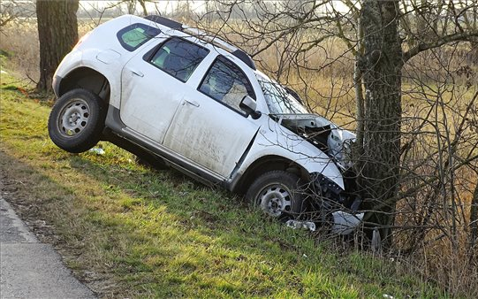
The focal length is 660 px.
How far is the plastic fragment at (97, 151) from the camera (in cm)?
1016.4
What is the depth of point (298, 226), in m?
7.86
